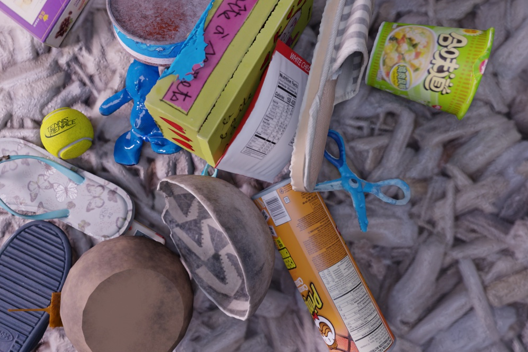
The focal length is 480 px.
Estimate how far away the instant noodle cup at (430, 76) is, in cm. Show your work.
Edges: (375, 38), (482, 76)
Real size ≈ 12.2 cm
Apparent size = sqrt((482 - 375)^2 + (76 - 38)^2) = 114 px
Distance = focal length * real size / apparent size = 480 * 12.2 / 114 = 51.4 cm
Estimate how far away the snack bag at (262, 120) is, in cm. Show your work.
Edges: (304, 60), (246, 176)
Real size ≈ 14.5 cm
Apparent size = sqrt((304 - 246)^2 + (176 - 60)^2) = 130 px
Distance = focal length * real size / apparent size = 480 * 14.5 / 130 = 53.5 cm
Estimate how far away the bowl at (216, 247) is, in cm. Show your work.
Edges: (176, 174), (248, 318)
Real size ≈ 18.3 cm
Apparent size = sqrt((248 - 176)^2 + (318 - 174)^2) = 161 px
Distance = focal length * real size / apparent size = 480 * 18.3 / 161 = 54.6 cm
